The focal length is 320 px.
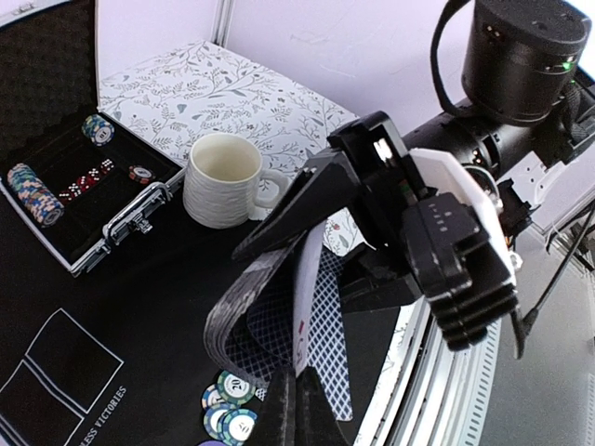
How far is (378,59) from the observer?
631mm

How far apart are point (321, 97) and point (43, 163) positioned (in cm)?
57.1

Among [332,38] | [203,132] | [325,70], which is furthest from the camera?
[325,70]

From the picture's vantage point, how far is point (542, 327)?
46.0 cm

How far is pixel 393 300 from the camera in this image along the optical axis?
6.08 inches

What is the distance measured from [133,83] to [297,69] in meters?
0.400

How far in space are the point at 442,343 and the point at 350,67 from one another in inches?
23.84

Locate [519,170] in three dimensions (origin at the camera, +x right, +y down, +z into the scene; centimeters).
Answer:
(34.0, -7.3, 39.3)

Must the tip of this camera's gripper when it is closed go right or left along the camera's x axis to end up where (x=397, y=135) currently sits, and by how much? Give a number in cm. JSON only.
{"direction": "right", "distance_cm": 4.7}

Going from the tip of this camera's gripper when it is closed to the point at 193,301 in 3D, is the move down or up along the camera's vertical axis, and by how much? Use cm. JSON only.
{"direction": "down", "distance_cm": 4.0}

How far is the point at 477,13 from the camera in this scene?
10.6cm

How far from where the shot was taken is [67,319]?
27.0cm

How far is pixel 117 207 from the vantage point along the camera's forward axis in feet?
1.186

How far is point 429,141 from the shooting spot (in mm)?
160

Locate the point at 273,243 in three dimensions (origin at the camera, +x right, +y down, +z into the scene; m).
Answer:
(-0.010, 0.012, 0.152)

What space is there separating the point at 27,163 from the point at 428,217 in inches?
18.83

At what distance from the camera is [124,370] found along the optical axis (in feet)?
0.868

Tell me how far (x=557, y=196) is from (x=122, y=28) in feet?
3.364

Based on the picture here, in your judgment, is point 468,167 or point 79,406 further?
point 79,406

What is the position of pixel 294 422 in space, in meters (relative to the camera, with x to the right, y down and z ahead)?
(0.000, 0.050, 0.067)

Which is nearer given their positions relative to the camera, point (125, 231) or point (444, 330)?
point (444, 330)

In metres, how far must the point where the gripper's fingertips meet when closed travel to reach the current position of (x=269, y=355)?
0.033

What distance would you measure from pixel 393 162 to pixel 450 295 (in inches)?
3.44

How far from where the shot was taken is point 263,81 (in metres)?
0.658

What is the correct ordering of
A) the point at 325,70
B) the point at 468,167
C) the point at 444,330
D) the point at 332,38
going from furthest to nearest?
the point at 325,70 → the point at 332,38 → the point at 468,167 → the point at 444,330

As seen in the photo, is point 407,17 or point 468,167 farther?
point 407,17

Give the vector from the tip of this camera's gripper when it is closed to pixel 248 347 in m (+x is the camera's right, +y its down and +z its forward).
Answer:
(-0.019, 0.001, 0.028)
